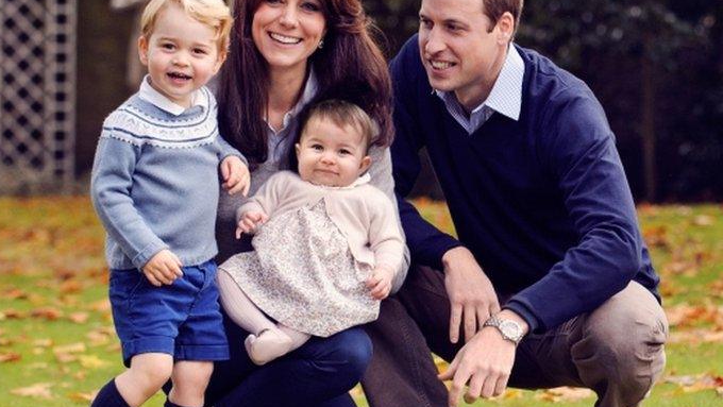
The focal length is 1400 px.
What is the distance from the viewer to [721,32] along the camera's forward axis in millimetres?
13279

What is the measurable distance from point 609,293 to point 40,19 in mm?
13687

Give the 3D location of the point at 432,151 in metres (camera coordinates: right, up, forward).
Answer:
(0.22, 0.16, 4.42)

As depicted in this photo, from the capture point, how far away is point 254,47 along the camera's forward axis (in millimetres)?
4270

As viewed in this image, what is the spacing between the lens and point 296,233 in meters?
4.05

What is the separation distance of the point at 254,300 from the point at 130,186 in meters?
0.49

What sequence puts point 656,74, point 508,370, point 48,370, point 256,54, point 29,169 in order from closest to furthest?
point 508,370, point 256,54, point 48,370, point 656,74, point 29,169

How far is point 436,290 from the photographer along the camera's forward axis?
4.38m

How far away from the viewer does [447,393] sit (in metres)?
4.36

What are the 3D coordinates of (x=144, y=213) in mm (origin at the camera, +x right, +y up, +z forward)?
(-608, -27, 3904)

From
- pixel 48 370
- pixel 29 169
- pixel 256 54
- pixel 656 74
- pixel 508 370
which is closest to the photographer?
pixel 508 370

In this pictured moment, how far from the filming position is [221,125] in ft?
13.9

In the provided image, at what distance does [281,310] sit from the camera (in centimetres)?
400

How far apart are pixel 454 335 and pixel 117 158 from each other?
1096 mm

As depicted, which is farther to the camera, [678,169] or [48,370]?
[678,169]

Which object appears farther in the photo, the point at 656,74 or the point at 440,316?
the point at 656,74

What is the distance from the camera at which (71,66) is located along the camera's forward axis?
16617 mm

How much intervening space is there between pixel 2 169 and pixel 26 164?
345 mm

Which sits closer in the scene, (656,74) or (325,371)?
(325,371)

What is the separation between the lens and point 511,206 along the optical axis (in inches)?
165

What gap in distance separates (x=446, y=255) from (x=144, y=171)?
0.95 metres

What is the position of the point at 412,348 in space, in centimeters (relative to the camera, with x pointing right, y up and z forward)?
(16, -45, 432)

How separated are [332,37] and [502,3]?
0.57m
